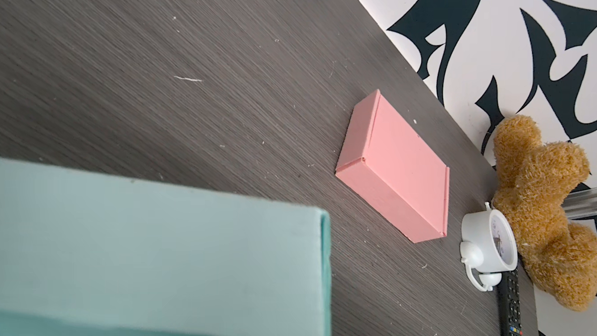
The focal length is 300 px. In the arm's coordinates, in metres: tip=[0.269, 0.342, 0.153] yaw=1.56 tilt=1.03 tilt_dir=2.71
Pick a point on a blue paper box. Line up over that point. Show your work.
Blue paper box: at (75, 227)
Spot straight below the gripper: (188, 323)
Error right in the image ≈ -0.065 m
Error up in the image ≈ 0.020 m
Image right, in the arm's axes = (cos(yaw), sin(yaw)) = (cos(1.56), sin(1.56)) = (0.011, 1.000)
Image up, in the arm's axes = (-sin(yaw), cos(yaw)) = (-1.000, 0.011)
Move = error right * image right + error up * image up = -0.065 * (0.011, 1.000) + 0.020 * (-1.000, 0.011) = (-0.021, -0.065) m
New position = tip + move = (0.269, 0.342) + (-0.021, -0.065) = (0.248, 0.277) m
Distance to move = sqrt((-0.021)^2 + (-0.065)^2) = 0.068 m
Lined up to begin with (within 0.02 m)? 0.068 >= 0.02, so no
